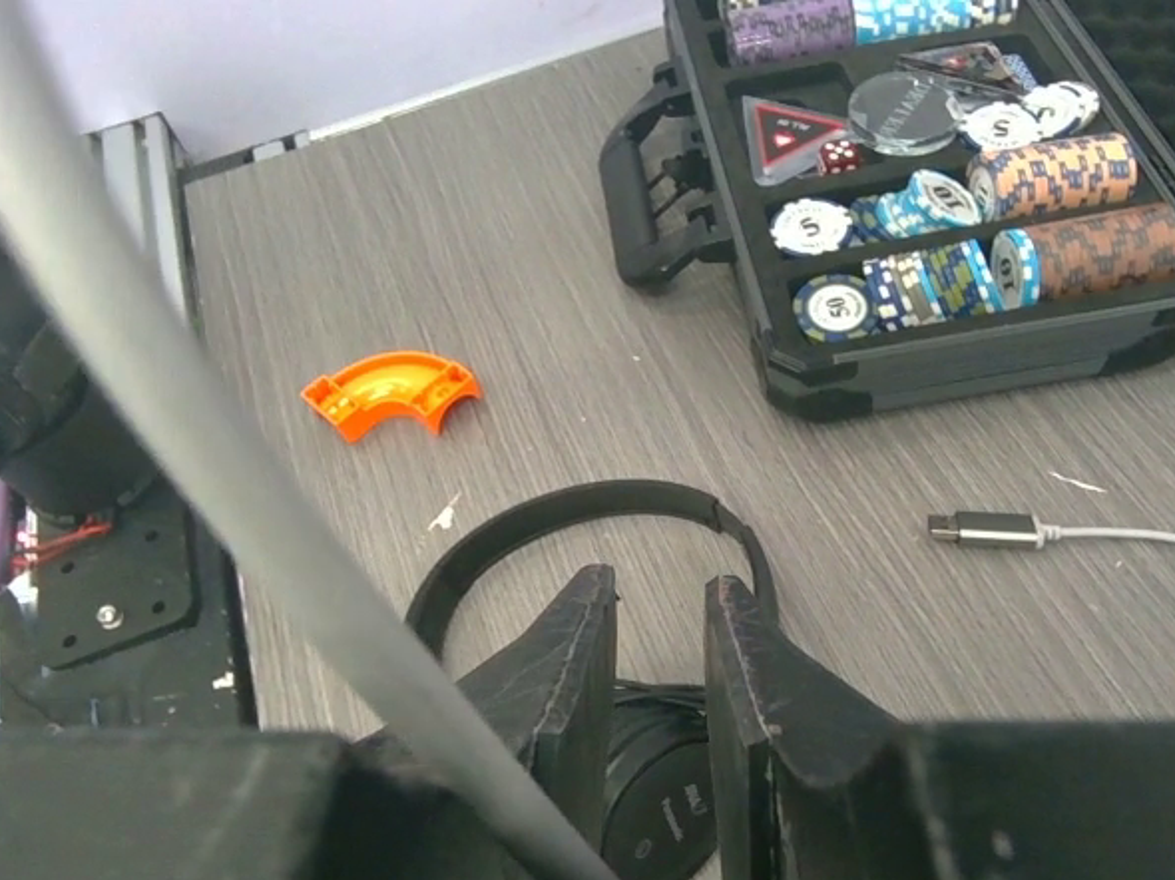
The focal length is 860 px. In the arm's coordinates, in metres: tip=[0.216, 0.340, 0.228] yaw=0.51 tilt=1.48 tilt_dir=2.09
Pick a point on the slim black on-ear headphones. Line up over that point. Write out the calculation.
Slim black on-ear headphones: pixel (656, 825)
Where the gripper would land: (699, 853)
Error right in the image ≈ -0.013 m
Error up in the image ≈ -0.001 m
Image right, in the arm's axes = (cos(yaw), sin(yaw)) = (cos(0.51), sin(0.51)) = (0.873, 0.488)
Image up, in the arm's axes = (-sin(yaw), cos(yaw)) = (-0.488, 0.873)
Move = error right * image right + error up * image up = -0.013 * (0.873, 0.488) + (-0.001) * (-0.488, 0.873) = (-0.011, -0.007) m
Target = tip + move = (0.216, 0.340) + (-0.011, -0.007) = (0.205, 0.333) m
Distance to move = sqrt((-0.011)^2 + (-0.007)^2) = 0.013 m
Lined up already (within 0.02 m)? 0.013 < 0.02, so yes
